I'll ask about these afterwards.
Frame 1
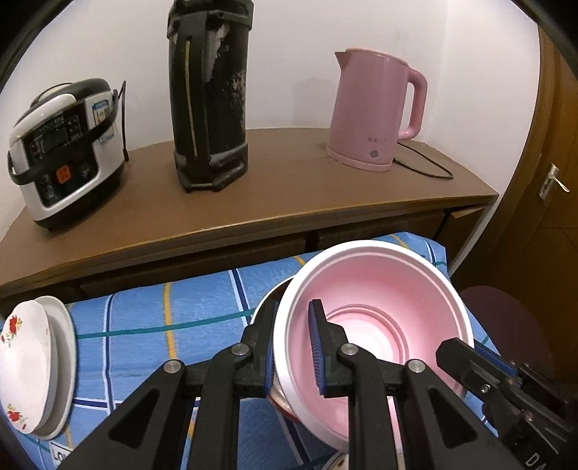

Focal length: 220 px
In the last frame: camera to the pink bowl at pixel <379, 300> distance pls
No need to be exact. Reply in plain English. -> 0.14 meters or so.
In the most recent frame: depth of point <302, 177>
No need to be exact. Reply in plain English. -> 0.33 meters.
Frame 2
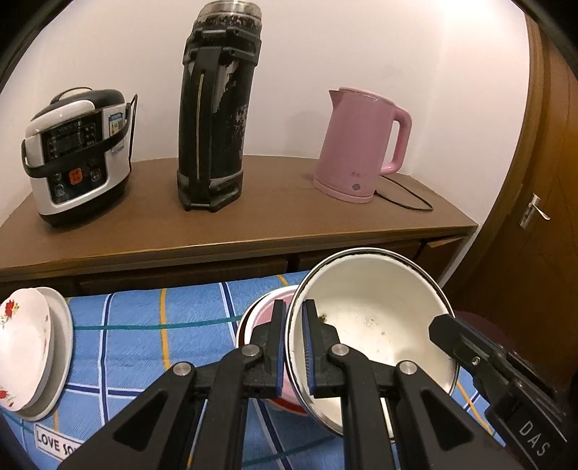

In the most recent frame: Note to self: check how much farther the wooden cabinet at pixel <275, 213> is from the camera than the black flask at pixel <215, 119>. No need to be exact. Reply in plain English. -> About 0.10 meters.
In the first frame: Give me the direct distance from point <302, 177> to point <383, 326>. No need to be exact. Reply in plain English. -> Just about 0.25 meters.
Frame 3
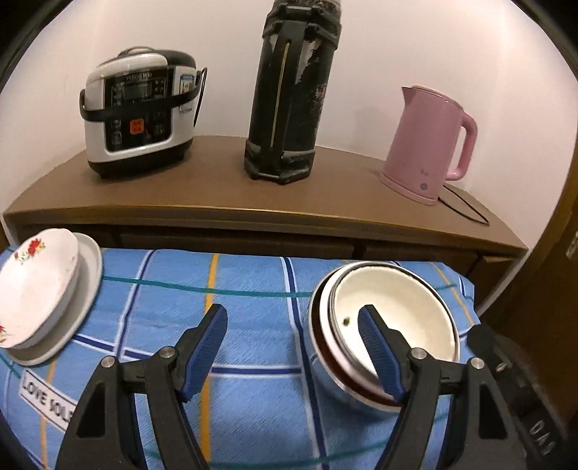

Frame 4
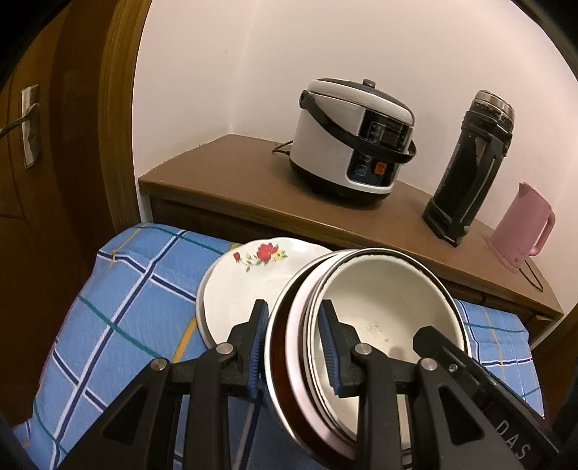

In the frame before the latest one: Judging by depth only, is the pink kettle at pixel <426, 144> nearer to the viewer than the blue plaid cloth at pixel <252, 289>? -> No.
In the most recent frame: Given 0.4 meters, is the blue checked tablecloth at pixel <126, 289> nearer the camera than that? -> Yes.
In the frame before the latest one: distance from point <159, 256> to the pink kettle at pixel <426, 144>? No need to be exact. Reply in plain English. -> Approximately 0.47 meters.
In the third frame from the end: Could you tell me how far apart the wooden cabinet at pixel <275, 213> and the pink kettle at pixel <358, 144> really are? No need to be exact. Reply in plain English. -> roughly 0.22 meters
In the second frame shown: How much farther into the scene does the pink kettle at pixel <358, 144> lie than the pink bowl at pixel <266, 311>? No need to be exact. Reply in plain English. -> Something like 0.20 meters.
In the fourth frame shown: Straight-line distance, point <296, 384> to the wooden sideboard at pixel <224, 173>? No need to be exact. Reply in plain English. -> About 0.37 meters apart.
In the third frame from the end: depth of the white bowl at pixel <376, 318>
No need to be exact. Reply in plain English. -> It's 0.14 meters away.
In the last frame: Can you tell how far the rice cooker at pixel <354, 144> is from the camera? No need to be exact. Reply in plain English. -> That's 0.29 meters.
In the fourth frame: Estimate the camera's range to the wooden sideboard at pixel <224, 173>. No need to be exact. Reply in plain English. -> The wooden sideboard at pixel <224, 173> sits about 0.37 meters away.
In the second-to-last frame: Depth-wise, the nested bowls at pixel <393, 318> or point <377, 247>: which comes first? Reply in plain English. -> The nested bowls at pixel <393, 318>, it seems.
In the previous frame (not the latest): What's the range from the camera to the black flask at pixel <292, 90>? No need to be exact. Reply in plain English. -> 0.23 meters.
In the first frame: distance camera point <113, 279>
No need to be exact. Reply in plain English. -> Approximately 0.21 meters.
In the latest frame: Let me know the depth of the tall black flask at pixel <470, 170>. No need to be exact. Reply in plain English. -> Its depth is about 0.29 meters.
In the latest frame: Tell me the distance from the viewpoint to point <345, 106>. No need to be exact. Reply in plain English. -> 0.26 meters from the camera.
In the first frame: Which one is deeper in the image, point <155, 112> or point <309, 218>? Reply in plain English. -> point <155, 112>
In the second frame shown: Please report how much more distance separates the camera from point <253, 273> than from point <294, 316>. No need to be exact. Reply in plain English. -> 0.22 meters more distance.
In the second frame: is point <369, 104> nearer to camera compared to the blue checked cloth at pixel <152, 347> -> No.
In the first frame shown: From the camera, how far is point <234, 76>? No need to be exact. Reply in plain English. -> Estimated at 0.21 meters.
